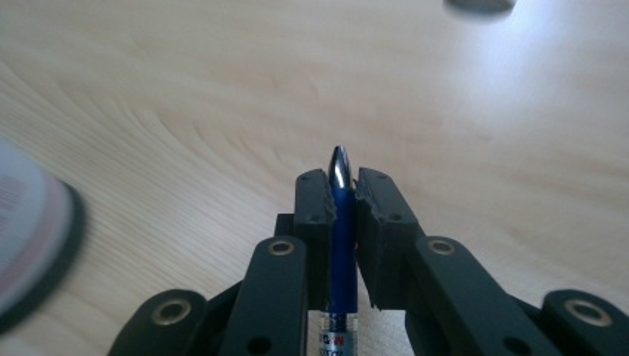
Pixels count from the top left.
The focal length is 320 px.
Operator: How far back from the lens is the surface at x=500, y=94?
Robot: 187 mm
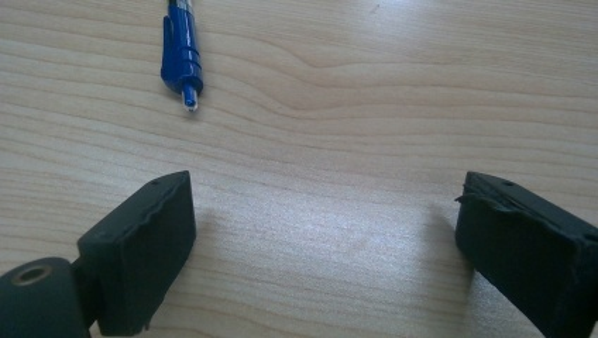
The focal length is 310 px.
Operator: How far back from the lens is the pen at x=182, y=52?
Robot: 126 mm
